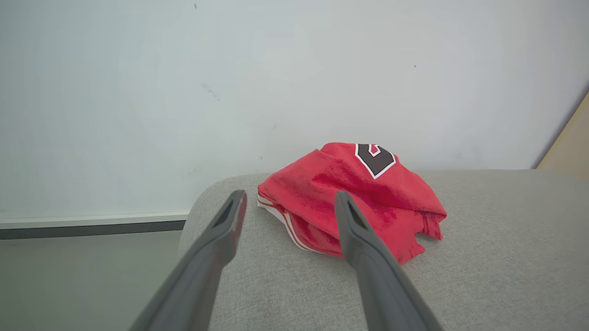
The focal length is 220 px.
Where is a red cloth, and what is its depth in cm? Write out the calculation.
Location: (397, 202)
Edge pixels: (258, 190), (444, 210)
Span in the image = sqrt((444 - 258)**2 + (210 - 190)**2) = 187 px
True span ~ 21.2 cm
Depth = focal length * true span / span in the image = 220 * 21.2 / 187 = 24.9 cm
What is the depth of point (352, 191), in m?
0.222
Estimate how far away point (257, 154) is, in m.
0.630
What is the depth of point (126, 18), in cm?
41.3
